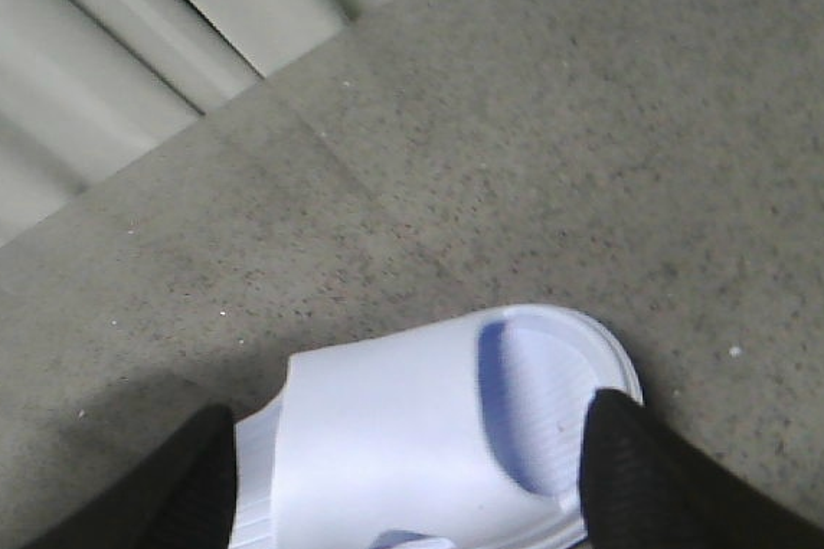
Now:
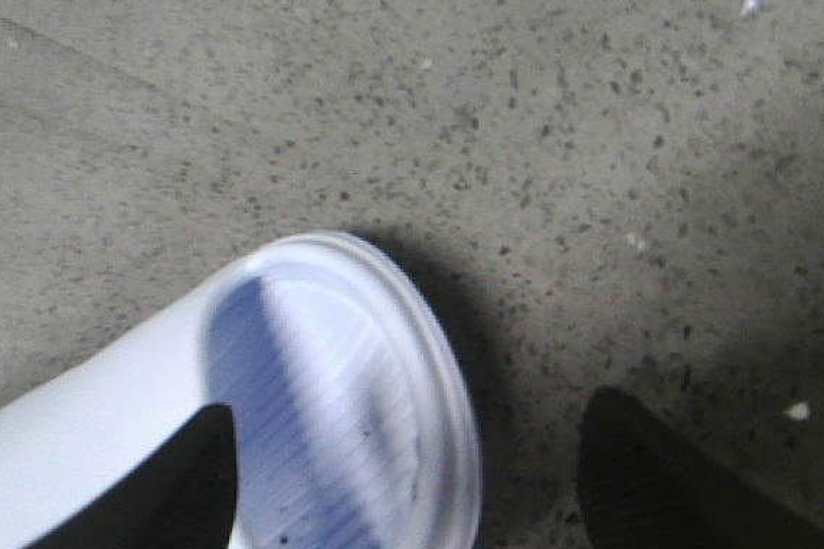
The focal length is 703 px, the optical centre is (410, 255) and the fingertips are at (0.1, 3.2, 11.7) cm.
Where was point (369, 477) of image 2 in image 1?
[559, 453]
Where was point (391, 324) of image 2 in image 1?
[602, 367]
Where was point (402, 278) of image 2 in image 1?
[615, 343]
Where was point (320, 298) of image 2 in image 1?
[549, 344]
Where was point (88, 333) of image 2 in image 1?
[337, 335]
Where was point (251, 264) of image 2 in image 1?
[507, 311]
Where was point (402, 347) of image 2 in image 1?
[607, 381]
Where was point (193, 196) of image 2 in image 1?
[448, 267]
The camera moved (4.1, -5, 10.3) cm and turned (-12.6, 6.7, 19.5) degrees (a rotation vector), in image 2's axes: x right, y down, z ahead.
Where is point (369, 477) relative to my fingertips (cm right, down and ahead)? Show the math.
In image 1: (559, 453)
Lens distortion: small
With the camera's turn undone = (559, 453) rotated by (12.6, -6.7, -19.5) degrees = (502, 250)
Parallax in y = 250 − 477 = -227 px
Pixels from centre = 250 − 255 = -5 px
Depth = (focal length × move down − pixels from centre × move ahead) / parallax = (703 × (-5) − (-5) × 10.3) / (-227) = (-3515 − (-51.5)) / (-227) = -3463.5 / (-227) = 15.3 cm
Right of the camera = (x − centre x) × depth / focal length = (369 − 410) × 15.3 / 703 = -0.9 cm
Down from the camera = (y − centre y) × depth / focal length = (477 − 255) × 15.3 / 703 = 4.8 cm
From the fingertips = (right, down, depth) − fingertips = (-0.9, 4.8, 15.3) − (0.1, 3.2, 11.7) = (-1.0, 1.6, 3.6) cm
Between the fingers? no
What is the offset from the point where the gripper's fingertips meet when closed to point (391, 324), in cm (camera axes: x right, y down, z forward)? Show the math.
In image 1: (602, 367)
Lens distortion: small
With the camera's turn undone = (602, 367) rotated by (12.6, -6.7, -19.5) degrees = (517, 158)
Parallax in y = 158 − 324 = -166 px
Pixels from centre = 158 − 255 = -97 px
Depth = (focal length × move down − pixels from centre × move ahead) / parallax = (703 × (-5) − (-97) × 10.3) / (-166) = (-3515 − (-999.1)) / (-166) = -2515.9 / (-166) = 15.2 cm
Right of the camera = (x − centre x) × depth / focal length = (391 − 410) × 15.2 / 703 = -0.4 cm
Down from the camera = (y − centre y) × depth / focal length = (324 − 255) × 15.2 / 703 = 1.5 cm
From the fingertips = (right, down, depth) − fingertips = (-0.4, 1.5, 15.2) − (0.1, 3.2, 11.7) = (-0.5, -1.7, 3.5) cm
Between the fingers? no
